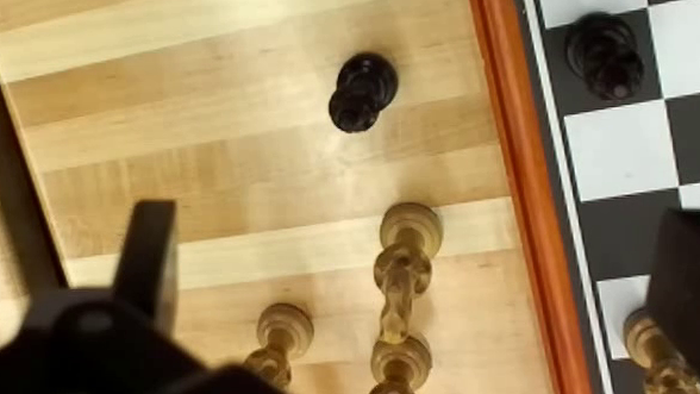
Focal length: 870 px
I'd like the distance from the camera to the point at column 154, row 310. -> 12.4 cm
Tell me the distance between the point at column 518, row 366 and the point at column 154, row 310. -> 35.7 cm
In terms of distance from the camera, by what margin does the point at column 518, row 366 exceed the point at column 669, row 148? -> 7.2 cm
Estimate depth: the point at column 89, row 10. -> 42.5 cm
